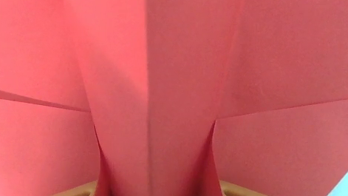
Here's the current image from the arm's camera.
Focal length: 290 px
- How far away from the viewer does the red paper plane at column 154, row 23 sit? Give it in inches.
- 2.2 in
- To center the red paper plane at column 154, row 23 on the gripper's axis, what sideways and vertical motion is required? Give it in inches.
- 0.0 in to the left, then 2.3 in up
